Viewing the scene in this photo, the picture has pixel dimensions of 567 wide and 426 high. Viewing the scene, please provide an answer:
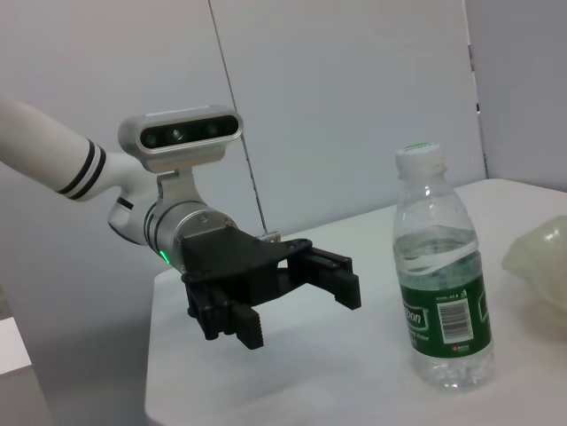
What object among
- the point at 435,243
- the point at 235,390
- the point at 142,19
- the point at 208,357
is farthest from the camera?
the point at 142,19

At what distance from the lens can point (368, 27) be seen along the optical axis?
2.813 feet

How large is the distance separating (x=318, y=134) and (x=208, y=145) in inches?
19.32

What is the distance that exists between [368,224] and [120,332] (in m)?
0.429

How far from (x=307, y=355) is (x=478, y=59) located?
0.632 meters

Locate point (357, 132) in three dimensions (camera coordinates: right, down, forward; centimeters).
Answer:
(11.4, -13.6, 89.7)

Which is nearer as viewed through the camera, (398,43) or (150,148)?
(150,148)

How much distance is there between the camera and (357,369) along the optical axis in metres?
0.449

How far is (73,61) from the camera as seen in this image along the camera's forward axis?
30.09 inches

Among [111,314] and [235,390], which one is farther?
[111,314]

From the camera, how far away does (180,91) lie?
81.0cm

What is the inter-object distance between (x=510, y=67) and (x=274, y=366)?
61.4 centimetres

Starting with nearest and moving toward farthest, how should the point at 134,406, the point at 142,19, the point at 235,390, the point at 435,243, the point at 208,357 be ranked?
the point at 435,243
the point at 235,390
the point at 208,357
the point at 142,19
the point at 134,406

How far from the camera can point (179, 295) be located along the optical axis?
71.6cm

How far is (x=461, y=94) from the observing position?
0.921 m

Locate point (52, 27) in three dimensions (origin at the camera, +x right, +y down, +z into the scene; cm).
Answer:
(-32.6, -25.8, 74.6)

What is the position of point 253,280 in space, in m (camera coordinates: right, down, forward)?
(-0.024, 0.045, 0.361)

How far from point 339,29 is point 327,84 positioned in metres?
0.085

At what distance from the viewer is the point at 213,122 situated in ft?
1.337

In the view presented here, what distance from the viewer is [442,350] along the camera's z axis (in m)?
0.384

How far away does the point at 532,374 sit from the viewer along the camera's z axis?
394mm

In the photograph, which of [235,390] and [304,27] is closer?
[235,390]

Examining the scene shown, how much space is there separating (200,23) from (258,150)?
0.206 m
